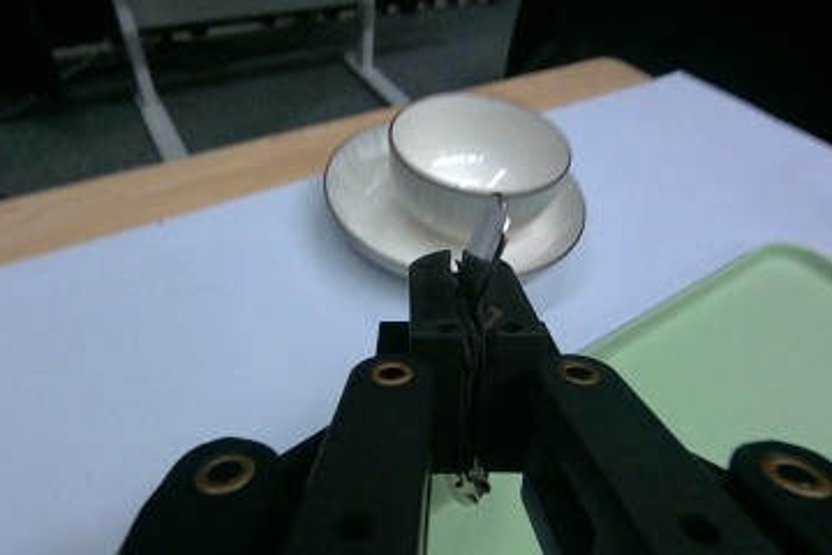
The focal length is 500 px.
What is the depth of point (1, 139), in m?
1.417
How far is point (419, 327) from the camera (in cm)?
8.5
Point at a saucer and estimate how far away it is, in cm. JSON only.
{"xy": [394, 239], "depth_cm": 34.3}
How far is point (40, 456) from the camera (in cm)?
23.1
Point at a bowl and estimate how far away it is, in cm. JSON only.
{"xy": [474, 146], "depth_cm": 35.9}
